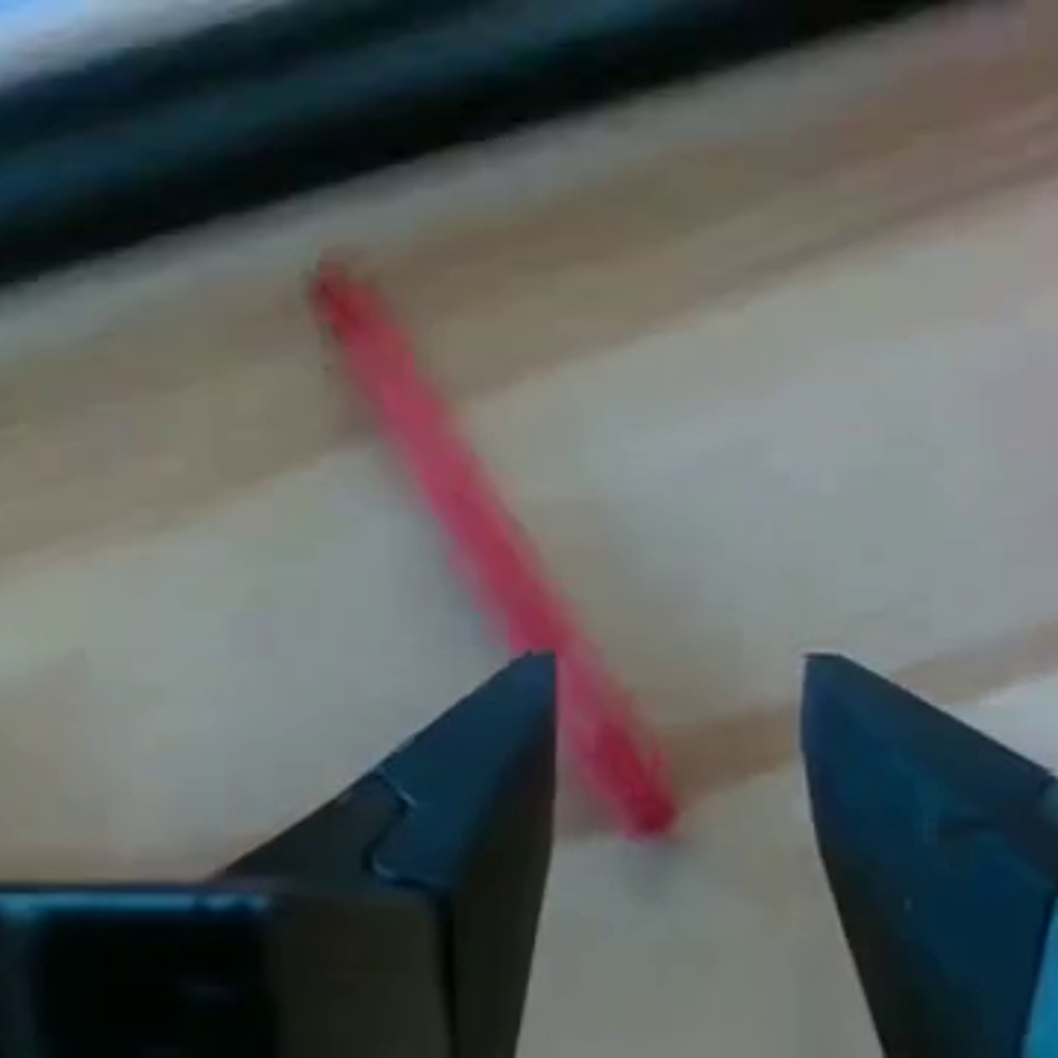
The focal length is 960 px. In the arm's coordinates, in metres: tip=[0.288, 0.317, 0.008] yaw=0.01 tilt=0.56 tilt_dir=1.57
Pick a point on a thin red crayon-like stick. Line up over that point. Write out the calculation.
Thin red crayon-like stick: at (489, 530)
Where the gripper would land: (684, 708)
Error right in the picture ~ -0.026 m
Error up in the picture ~ 0.023 m
Picture right, in the arm's axes = (cos(yaw), sin(yaw)) = (cos(0.01), sin(0.01)) = (1.000, 0.010)
Picture up, in the arm's axes = (-sin(yaw), cos(yaw)) = (-0.010, 1.000)
Move = error right * picture right + error up * picture up = -0.026 * (1.000, 0.010) + 0.023 * (-0.010, 1.000) = (-0.026, 0.023) m
Goal = tip + move = (0.288, 0.317) + (-0.026, 0.023) = (0.262, 0.340) m
Distance to move = sqrt((-0.026)**2 + 0.023**2) = 0.035 m
Already lined up (within 0.02 m)? 0.035 >= 0.02, so no
